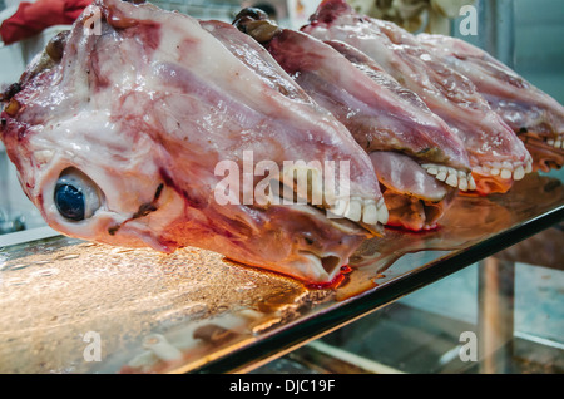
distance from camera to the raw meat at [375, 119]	54 centimetres
